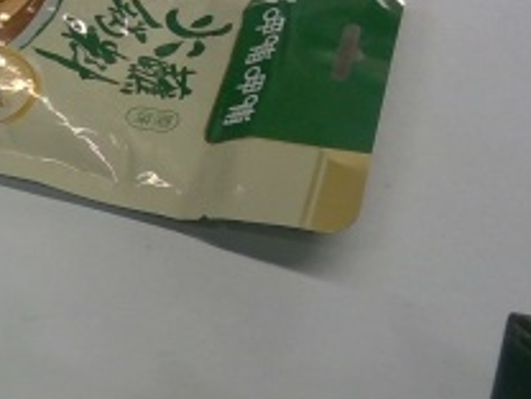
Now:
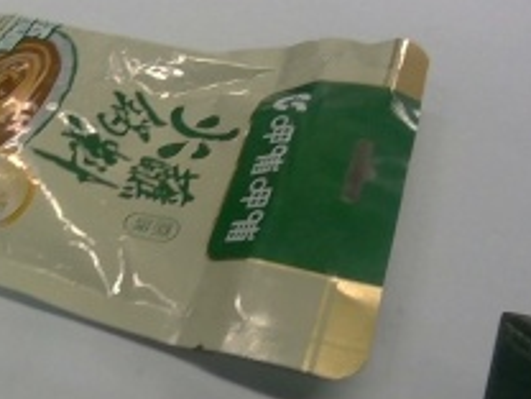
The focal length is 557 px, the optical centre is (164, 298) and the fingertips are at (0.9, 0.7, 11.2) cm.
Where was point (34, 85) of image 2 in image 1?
out of view
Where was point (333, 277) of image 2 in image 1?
[325, 148]
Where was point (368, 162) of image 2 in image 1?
[356, 44]
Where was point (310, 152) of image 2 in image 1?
[301, 38]
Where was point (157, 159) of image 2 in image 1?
[154, 58]
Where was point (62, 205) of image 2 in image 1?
[66, 101]
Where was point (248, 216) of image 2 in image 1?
[244, 100]
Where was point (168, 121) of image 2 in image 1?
[163, 23]
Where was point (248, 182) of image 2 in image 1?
[243, 71]
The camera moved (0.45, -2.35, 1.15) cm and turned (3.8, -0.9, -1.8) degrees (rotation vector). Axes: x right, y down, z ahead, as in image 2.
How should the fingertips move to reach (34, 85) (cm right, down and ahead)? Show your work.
Same point in image 1: out of view, so can't triangulate
Estimated depth ≈ 19.1 cm
Right of the camera = (x − centre x) × depth / focal length = (34 − 164) × 19.1 / 557 = -4.5 cm
Down from the camera = (y − centre y) × depth / focal length = (85 − 298) × 19.1 / 557 = -7.3 cm
From the fingertips = (right, down, depth) − fingertips = (-4.5, -7.3, 19.1) − (0.9, 0.7, 11.2) = (-5.4, -8.0, 7.9) cm
Between the fingers? no
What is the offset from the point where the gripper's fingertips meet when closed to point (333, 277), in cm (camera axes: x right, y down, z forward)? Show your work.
Same point in image 1: (325, 148)
Lens distortion: small
Corrected for the turn = (325, 148) rotated by (-3.8, 0.9, 1.8) degrees = (336, 192)
Shift in y = 192 − 277 = -85 px
Pixels from centre = 192 − 298 = -106 px
Depth = (focal length × move down − pixels from centre × move ahead) / shift = (557 × (-2.35) − (-106) × 1.15) / (-85) = (-1308.95 − (-121.9)) / (-85) = -1187.05 / (-85) = 14.0 cm
Right of the camera = (x − centre x) × depth / focal length = (333 − 164) × 14.0 / 557 = 4.2 cm
Down from the camera = (y − centre y) × depth / focal length = (277 − 298) × 14.0 / 557 = -0.5 cm
From the fingertips = (right, down, depth) − fingertips = (4.2, -0.5, 14.0) − (0.9, 0.7, 11.2) = (3.3, -1.2, 2.8) cm
Between the fingers? no
